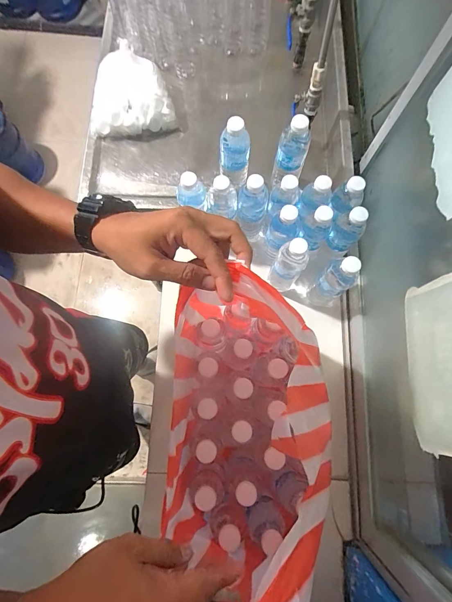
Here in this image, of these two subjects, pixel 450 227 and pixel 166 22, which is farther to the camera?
pixel 166 22

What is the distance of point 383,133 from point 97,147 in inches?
26.00

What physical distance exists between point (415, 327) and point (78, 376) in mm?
504

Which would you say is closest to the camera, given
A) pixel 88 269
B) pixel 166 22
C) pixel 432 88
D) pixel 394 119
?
pixel 432 88

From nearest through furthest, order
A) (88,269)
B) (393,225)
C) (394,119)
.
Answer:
(394,119) → (393,225) → (88,269)

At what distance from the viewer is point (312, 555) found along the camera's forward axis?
13.73 inches

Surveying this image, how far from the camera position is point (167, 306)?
2.390 feet

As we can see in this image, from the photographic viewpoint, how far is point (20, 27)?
6.318 feet

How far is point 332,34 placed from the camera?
2.514 feet

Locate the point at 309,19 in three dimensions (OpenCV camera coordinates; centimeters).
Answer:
(19.7, -66.7, 75.8)

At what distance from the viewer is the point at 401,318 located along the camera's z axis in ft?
2.025

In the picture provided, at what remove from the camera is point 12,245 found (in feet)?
1.317

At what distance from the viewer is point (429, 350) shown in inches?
18.05

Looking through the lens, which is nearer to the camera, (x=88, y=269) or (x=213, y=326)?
(x=213, y=326)

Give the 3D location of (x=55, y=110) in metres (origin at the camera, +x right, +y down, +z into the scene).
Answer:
(-0.978, -1.093, 1.828)

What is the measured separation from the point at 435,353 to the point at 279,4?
1075 mm

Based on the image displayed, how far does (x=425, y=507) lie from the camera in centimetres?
67.3

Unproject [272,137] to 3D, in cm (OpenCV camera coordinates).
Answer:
(13.4, -47.7, 92.9)

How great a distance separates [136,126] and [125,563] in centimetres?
84.9

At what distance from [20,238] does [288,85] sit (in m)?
0.846

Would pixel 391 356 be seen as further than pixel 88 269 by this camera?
No

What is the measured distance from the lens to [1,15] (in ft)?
6.141

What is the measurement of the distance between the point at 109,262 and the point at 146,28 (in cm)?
107.9
